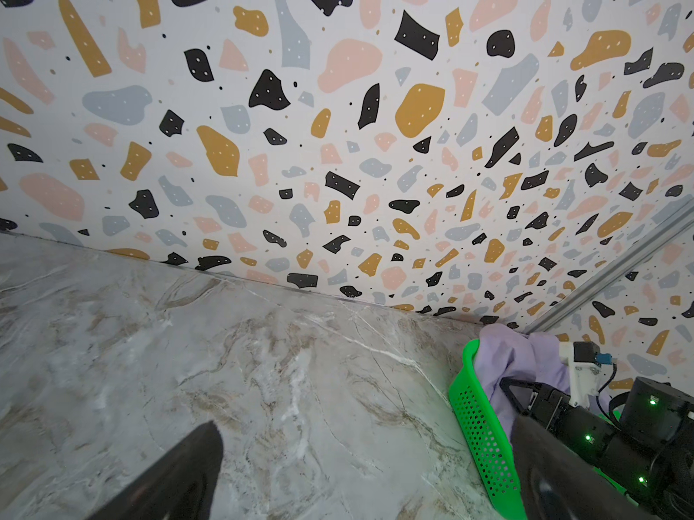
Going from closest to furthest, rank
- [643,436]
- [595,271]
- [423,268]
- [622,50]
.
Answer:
1. [643,436]
2. [622,50]
3. [423,268]
4. [595,271]

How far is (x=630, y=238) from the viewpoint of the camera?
600mm

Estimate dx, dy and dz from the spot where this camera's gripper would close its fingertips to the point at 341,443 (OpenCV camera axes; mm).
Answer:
(-12, 171, 285)

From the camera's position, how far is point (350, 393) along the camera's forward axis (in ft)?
1.409

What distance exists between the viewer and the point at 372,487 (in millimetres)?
356

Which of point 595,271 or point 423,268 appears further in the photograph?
point 595,271

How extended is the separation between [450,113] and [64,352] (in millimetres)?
515

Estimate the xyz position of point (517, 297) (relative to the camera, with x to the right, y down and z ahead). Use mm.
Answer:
(419, 86, 683)

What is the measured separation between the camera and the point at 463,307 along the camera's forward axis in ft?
2.222

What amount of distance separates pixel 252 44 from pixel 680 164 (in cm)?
71.2

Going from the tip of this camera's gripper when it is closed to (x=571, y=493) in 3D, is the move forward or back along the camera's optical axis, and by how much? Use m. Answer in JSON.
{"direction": "back", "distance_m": 0.030}

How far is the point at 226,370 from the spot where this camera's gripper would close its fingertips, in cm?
34.1

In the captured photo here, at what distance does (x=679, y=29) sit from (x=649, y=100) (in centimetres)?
8.0

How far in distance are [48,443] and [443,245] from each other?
551 mm

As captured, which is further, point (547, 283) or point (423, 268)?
point (547, 283)

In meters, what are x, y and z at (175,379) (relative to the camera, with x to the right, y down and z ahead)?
(-0.199, 0.131, 0.352)

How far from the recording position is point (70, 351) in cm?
33.1

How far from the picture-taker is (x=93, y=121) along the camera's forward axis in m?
0.339

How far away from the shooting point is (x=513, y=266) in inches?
23.82

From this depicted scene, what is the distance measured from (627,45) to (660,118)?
0.514ft

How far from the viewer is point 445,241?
533 millimetres

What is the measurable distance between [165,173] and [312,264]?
239 mm

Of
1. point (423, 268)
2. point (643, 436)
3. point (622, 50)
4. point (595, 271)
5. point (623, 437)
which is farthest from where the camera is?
point (595, 271)

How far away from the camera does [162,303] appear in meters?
0.408

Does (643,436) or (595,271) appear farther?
(595,271)

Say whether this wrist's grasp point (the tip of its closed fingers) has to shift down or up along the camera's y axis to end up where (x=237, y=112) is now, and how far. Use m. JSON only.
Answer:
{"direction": "up", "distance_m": 0.211}

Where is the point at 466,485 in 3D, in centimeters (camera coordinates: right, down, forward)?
(17.7, 31.2, 40.6)
